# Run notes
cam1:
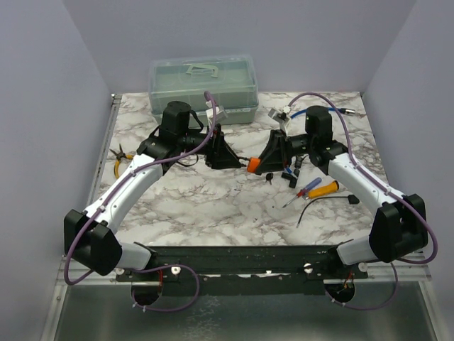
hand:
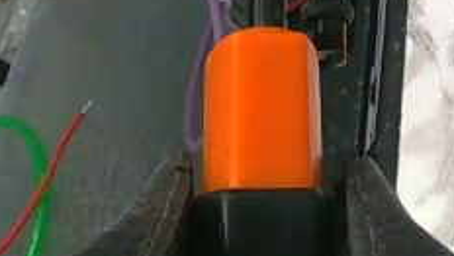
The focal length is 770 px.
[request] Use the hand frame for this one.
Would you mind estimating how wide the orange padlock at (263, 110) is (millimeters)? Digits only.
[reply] 18
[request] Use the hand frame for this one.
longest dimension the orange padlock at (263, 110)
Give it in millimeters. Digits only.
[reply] 26
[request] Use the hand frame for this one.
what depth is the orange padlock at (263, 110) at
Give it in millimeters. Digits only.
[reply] 118
